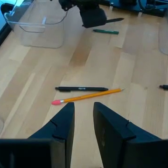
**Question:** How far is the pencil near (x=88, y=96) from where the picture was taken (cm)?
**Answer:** 40.7 centimeters.

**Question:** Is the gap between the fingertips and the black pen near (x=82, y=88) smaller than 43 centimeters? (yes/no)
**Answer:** Yes.

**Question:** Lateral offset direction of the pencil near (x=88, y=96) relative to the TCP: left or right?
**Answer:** Right.

